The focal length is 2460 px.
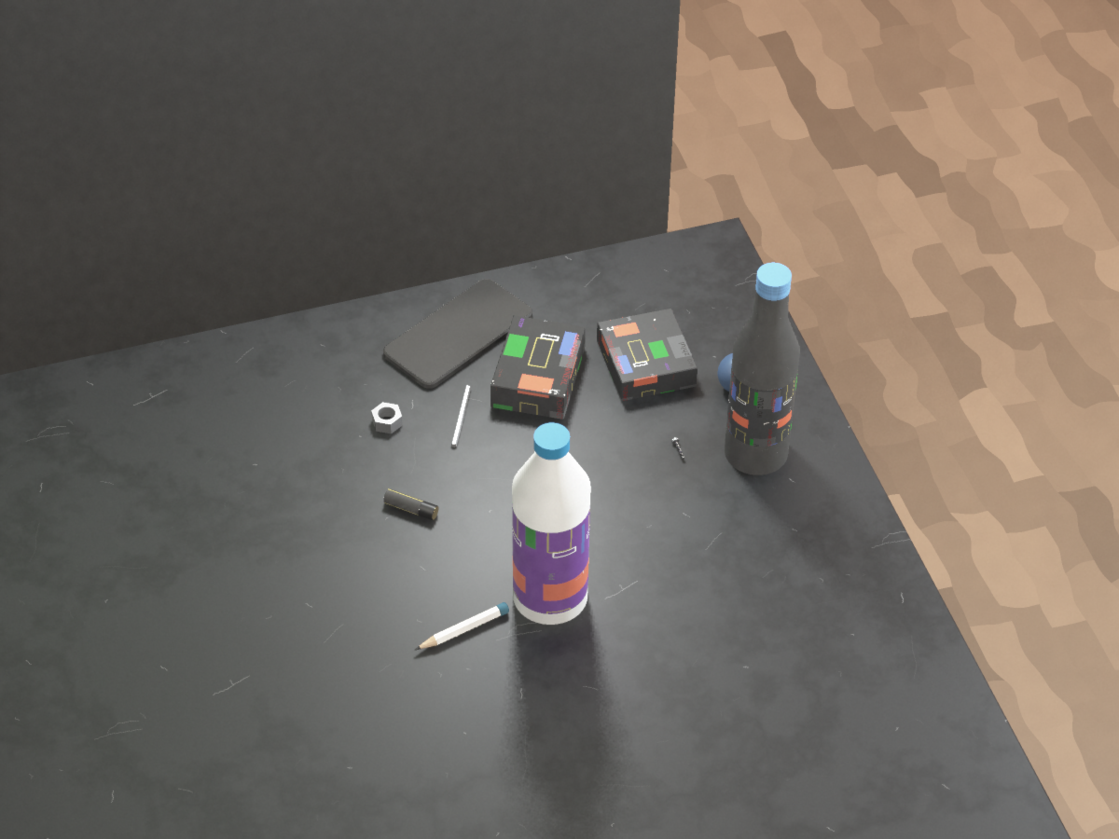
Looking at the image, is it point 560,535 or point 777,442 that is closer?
point 560,535

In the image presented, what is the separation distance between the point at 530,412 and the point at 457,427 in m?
0.072

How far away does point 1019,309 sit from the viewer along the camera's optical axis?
3648mm

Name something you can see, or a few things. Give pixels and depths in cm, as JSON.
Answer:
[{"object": "pencil", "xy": [465, 625], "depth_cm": 215.7}]

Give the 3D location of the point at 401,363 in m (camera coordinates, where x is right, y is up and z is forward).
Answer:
(-0.152, 0.054, 2.374)

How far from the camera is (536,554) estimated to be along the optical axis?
2.102 metres

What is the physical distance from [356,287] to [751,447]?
2.153ft

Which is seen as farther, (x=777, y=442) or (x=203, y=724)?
(x=777, y=442)

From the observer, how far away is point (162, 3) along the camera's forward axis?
2.394 m

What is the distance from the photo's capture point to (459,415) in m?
2.333

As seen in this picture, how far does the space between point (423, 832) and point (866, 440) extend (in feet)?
5.168

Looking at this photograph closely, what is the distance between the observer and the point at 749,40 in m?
4.068

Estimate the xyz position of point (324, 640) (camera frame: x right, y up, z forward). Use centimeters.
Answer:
(-20.6, -19.4, 215.7)

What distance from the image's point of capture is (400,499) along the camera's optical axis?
7.382ft

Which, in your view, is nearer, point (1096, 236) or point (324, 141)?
point (324, 141)

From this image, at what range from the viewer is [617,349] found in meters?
2.363

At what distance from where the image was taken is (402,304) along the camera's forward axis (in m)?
2.439

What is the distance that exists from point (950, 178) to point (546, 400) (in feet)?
5.520
